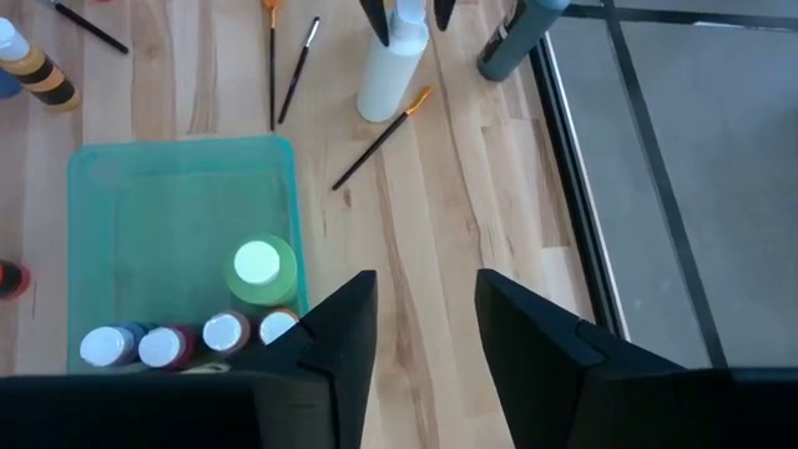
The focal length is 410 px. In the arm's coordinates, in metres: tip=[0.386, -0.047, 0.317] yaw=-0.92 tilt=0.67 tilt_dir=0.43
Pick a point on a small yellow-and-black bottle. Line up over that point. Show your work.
Small yellow-and-black bottle: pixel (26, 62)
Spot straight below the gripper: (351, 330)
Gap right in the image ≈ -0.290 m
Gap up in the image ≈ 0.211 m
Image right, in the arm's axes = (cos(yaw), sin(yaw)) = (cos(-0.92), sin(-0.92)) = (0.606, -0.796)
Image up, in the arm's axes = (-sin(yaw), cos(yaw)) = (0.796, 0.606)
Move = gap right × image right + gap up × image up = -0.290 × (0.606, -0.796) + 0.211 × (0.796, 0.606) = (-0.008, 0.359) m
New position = tip + move = (0.386, -0.047) + (-0.008, 0.359) = (0.378, 0.312) m
Length of the move = √((-0.008)² + 0.359²) = 0.359 m
Lined up already (within 0.02 m)? 0.359 ≥ 0.02, so no
